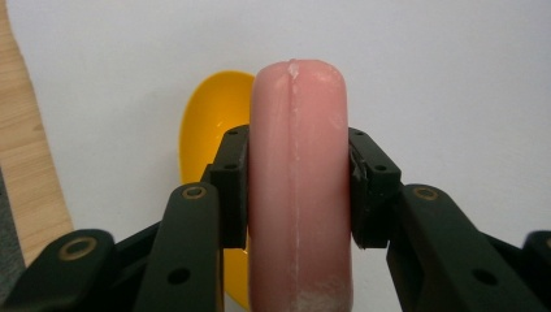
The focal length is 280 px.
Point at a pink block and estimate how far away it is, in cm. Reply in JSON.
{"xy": [299, 198], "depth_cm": 7.6}
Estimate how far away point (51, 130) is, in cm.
18.3
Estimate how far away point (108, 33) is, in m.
0.204
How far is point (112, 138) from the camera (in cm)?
18.6
